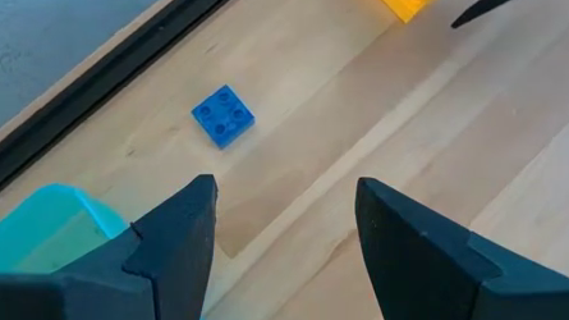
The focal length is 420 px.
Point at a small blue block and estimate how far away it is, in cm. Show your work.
Position in the image: (224, 115)
Edge pixels: (204, 132), (242, 101)
Apparent span = sqrt((242 - 204)**2 + (132 - 101)**2) = 49 px
Real span ~ 3.4 cm
Distance from the camera = focal length * real span / apparent span = 420 * 3.4 / 49 = 29.1 cm
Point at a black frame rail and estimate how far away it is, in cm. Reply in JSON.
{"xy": [90, 106], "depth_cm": 30.8}
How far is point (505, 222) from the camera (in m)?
0.29
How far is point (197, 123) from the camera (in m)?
0.31
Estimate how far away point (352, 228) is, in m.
0.29
